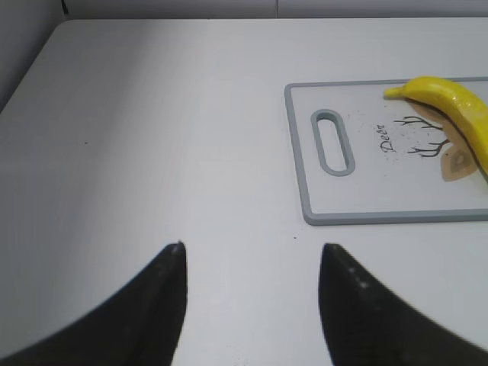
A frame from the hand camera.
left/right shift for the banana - Right: 243 mm
